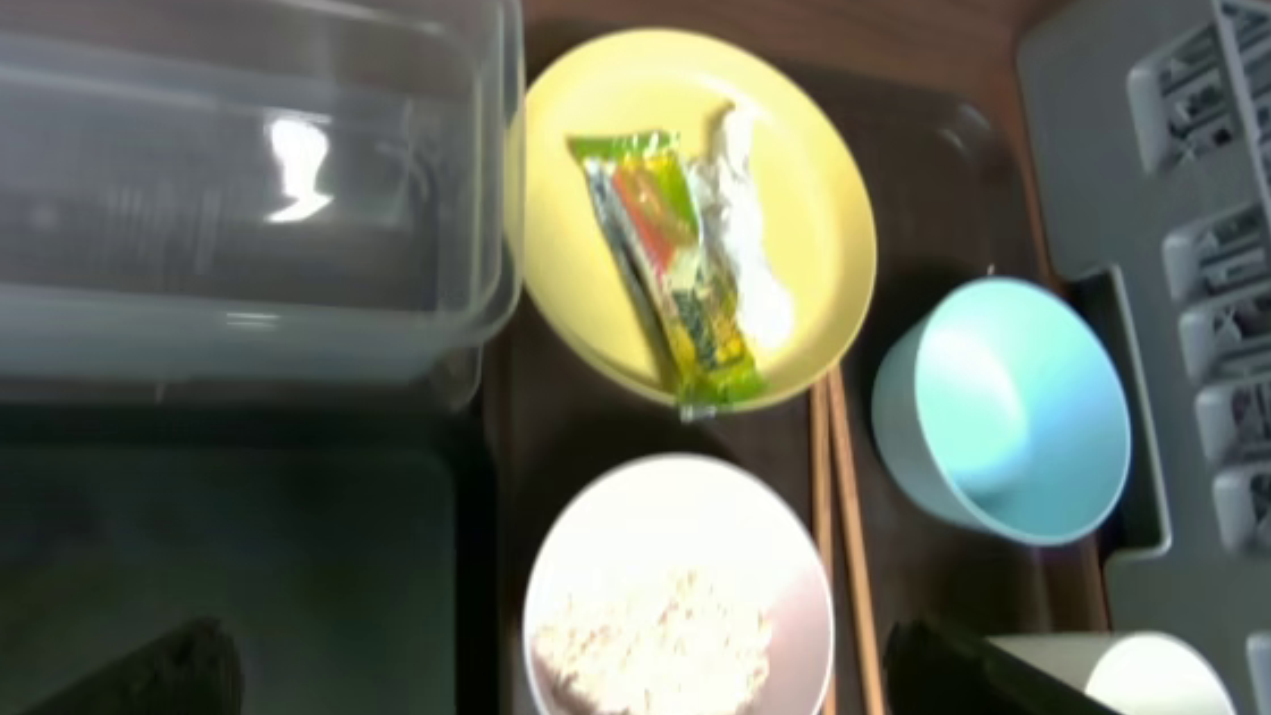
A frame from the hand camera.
To get rid of the light blue bowl located at (999, 411) with a single half-width crop, which side should I cut away, left or right? Answer: Right.
Would the centre of the photo get closer to the light blue bowl located at (999, 411) if the light blue bowl located at (999, 411) were nudged slightly leftward? Answer: Yes.
